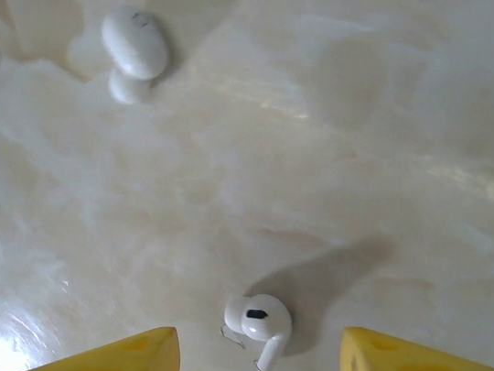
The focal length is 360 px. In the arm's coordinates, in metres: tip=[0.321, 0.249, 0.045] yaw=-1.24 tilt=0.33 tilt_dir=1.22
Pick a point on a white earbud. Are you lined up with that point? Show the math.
White earbud: at (259, 322)
Going straight down, the gripper lands at: (284, 286)
Gap right in the image: about -0.008 m
Gap up in the image: about -0.011 m
Image right, in the arm's axes = (cos(yaw), sin(yaw)) = (cos(-1.24), sin(-1.24)) = (0.325, -0.946)
Image up, in the arm's axes = (-sin(yaw), cos(yaw)) = (0.946, 0.325)
Move = gap right * image right + gap up * image up = -0.008 * (0.325, -0.946) + (-0.011) * (0.946, 0.325) = (-0.013, 0.004) m
New position = tip + move = (0.321, 0.249) + (-0.013, 0.004) = (0.308, 0.253) m
Distance to move = sqrt((-0.013)^2 + 0.004^2) = 0.014 m
Lined up (within 0.02 m)? 0.014 < 0.02, so yes
